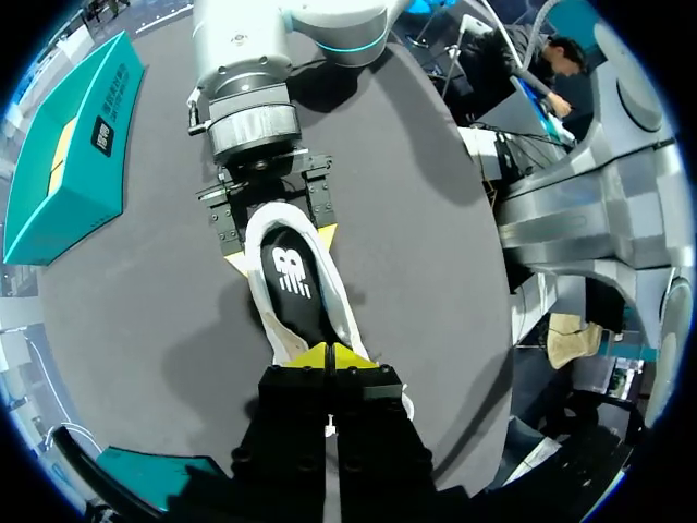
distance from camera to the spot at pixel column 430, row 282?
Its depth is about 32.2 cm.
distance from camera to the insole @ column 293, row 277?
Its depth is about 23.9 cm.
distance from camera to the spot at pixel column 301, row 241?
Its depth is about 24.1 cm.
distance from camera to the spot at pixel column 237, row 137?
Its depth is about 12.9 cm.
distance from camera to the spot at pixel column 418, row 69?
Its depth is about 35.7 cm.
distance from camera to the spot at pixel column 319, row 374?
Its depth is about 8.1 cm.
